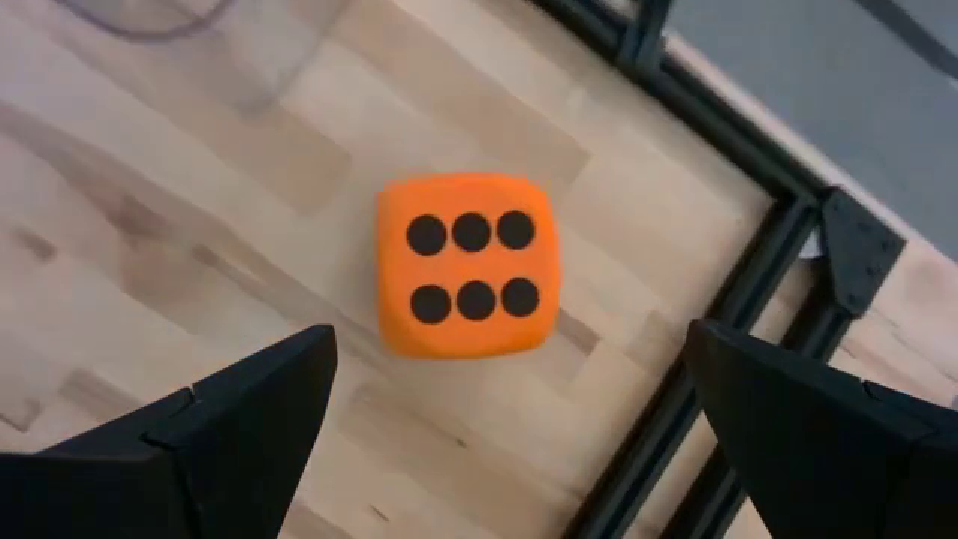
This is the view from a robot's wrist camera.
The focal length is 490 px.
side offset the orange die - 14 mm to the left
